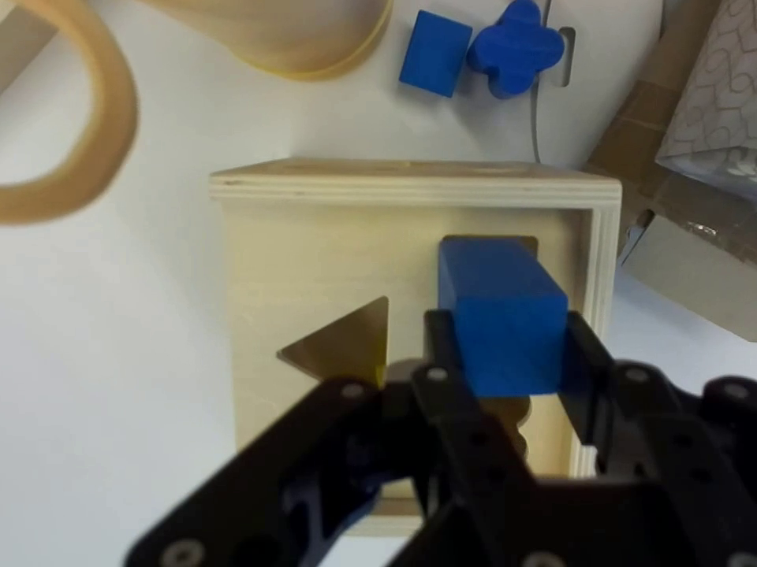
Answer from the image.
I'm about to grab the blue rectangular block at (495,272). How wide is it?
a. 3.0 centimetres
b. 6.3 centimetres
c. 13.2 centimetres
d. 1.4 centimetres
a.

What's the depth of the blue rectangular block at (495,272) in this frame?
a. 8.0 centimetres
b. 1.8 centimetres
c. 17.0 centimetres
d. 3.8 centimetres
c.

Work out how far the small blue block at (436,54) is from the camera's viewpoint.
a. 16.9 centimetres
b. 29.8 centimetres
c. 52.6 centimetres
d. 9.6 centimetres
b.

